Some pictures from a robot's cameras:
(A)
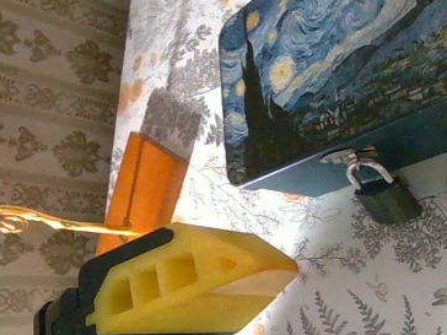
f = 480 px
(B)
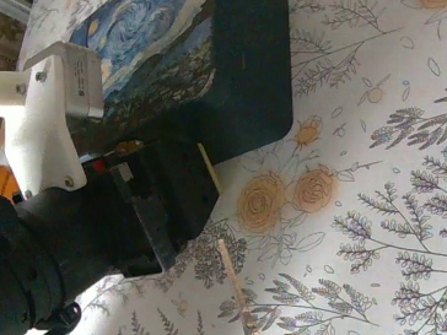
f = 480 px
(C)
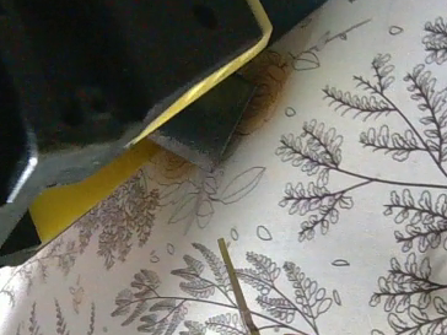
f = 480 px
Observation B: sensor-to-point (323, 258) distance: 26.2cm
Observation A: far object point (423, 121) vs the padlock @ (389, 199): The padlock @ (389, 199)
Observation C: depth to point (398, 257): 10.0cm
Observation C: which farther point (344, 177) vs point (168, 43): Point (344, 177)
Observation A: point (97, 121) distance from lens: 75.1cm
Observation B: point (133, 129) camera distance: 28.3cm
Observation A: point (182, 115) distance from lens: 53.8cm
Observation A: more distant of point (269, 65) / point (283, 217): Point (283, 217)
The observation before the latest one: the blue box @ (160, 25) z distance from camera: 30.7cm
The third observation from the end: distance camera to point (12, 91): 68.4cm
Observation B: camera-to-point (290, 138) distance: 30.6cm
